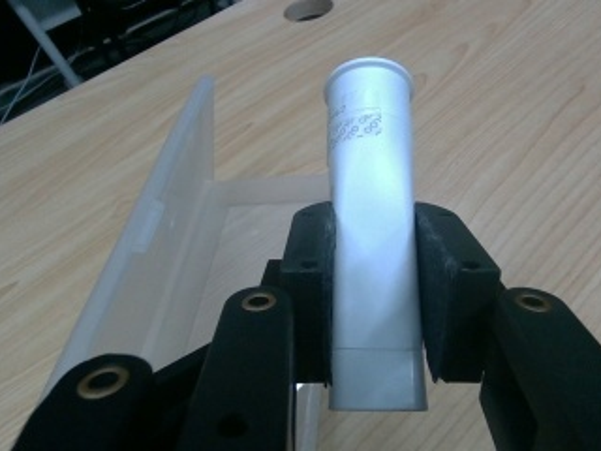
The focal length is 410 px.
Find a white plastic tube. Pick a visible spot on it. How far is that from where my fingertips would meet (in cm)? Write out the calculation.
Where the fingertips would meet: pixel (369, 252), depth ≈ 11.4 cm
White plastic tube: pixel (370, 177), depth ≈ 9.6 cm
Ahead = object depth - fingertip depth = 9.6 - 11.4 = -1.8 cm
Right of the fingertips ≈ -0.1 cm
Down from the fingertips ≈ -1.9 cm
Straight-line distance = sqrt(ahead^2 + right^2 + down^2) = sqrt((-1.8)^2 + (-0.1)^2 + (-1.9)^2) = 2.6 cm
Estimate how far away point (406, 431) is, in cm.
15.7
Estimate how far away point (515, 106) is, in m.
0.263
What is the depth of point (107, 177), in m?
0.284
